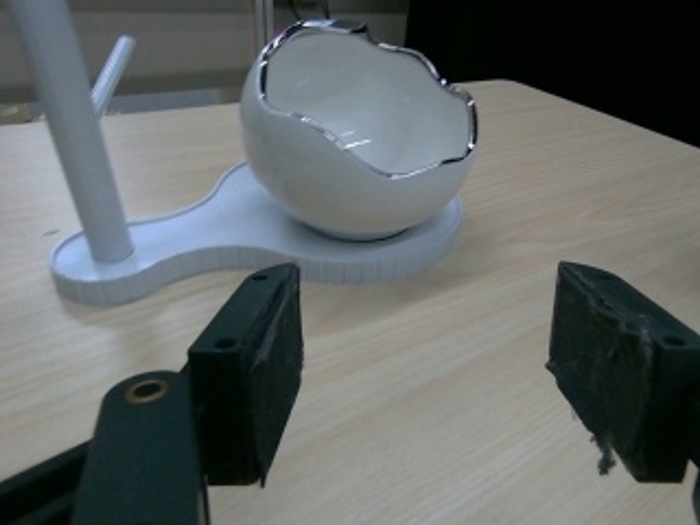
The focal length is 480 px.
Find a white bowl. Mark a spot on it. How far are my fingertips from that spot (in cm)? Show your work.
Where the fingertips would meet: at (431, 294), depth: about 11.4 cm
White bowl: at (362, 127), depth: about 32.4 cm
Ahead = object depth - fingertip depth = 32.4 - 11.4 = 21.0 cm
Right of the fingertips: about -3.0 cm
Down from the fingertips: about -10.0 cm
Straight-line distance = sqrt(ahead^2 + right^2 + down^2) = sqrt(21.0^2 + (-3.0)^2 + (-10.0)^2) = 23.5 cm
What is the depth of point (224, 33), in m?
1.52
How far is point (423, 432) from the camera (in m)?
0.19
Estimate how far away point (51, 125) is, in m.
0.20
